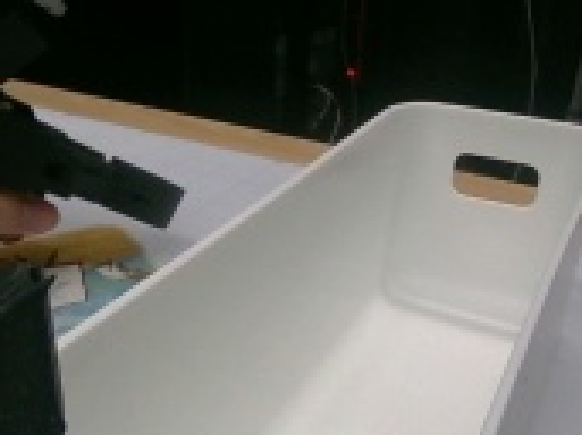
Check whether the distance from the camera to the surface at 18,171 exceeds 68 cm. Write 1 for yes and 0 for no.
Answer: 0
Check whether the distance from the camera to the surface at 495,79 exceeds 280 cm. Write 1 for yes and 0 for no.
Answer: 0
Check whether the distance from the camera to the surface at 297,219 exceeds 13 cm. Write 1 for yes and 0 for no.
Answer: 1
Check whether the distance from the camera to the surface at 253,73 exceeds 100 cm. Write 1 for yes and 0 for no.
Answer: 1
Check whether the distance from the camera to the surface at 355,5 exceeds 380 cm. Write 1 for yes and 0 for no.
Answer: 0
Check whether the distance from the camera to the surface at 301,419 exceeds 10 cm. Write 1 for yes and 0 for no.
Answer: 1
